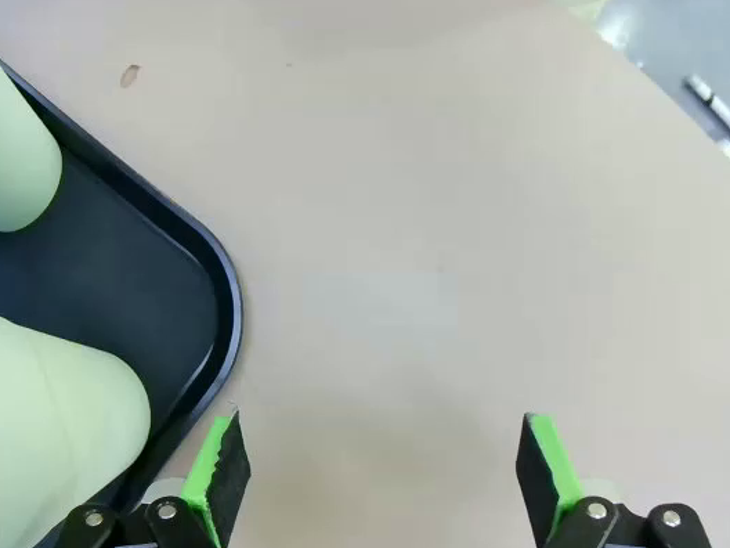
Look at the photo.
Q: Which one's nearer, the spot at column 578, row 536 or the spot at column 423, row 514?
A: The spot at column 578, row 536.
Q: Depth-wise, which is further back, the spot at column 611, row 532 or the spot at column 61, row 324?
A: The spot at column 61, row 324.
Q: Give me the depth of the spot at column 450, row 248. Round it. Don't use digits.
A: Twenty-six centimetres.
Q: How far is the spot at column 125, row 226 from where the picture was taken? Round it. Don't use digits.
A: Twenty-four centimetres.
